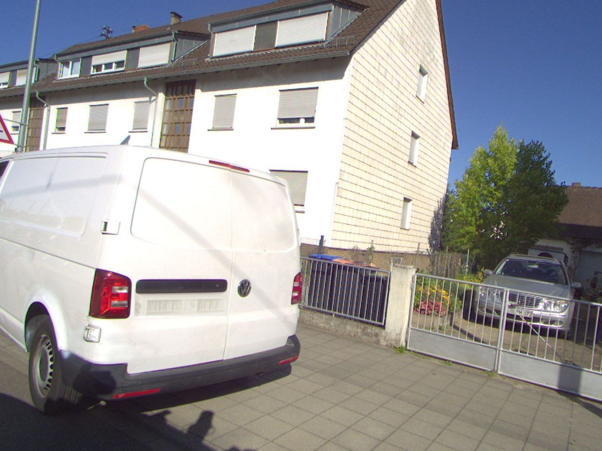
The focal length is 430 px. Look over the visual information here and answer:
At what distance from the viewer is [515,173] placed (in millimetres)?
16697

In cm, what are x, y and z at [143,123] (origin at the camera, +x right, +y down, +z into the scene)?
(-701, -435, 1986)

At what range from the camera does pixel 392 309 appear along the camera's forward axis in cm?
586

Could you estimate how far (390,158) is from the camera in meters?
16.4

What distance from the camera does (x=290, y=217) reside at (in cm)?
375

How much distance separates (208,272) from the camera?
3.07m

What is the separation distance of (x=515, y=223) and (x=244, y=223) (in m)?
16.0

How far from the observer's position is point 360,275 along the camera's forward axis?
20.6 ft

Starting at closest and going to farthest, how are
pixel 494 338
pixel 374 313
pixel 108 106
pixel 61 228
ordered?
pixel 61 228
pixel 374 313
pixel 494 338
pixel 108 106

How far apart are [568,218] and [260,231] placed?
2436 cm

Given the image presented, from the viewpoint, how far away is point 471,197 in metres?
17.8

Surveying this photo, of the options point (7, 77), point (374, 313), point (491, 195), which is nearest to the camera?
point (374, 313)

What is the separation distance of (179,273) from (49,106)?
26.2 metres

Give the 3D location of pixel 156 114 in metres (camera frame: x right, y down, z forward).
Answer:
(-6.12, -4.56, 18.98)

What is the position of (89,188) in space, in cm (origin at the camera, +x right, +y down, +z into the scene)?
(-146, -24, 311)

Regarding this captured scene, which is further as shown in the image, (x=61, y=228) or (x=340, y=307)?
(x=340, y=307)

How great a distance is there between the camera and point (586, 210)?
22534mm

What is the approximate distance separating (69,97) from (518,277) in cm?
2362

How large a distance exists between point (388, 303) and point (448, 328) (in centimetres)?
230

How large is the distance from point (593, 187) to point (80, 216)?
27.7m

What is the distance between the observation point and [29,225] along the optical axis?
3.71 m

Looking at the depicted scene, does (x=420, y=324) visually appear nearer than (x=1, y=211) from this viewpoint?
No

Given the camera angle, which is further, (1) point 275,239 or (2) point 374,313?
(2) point 374,313
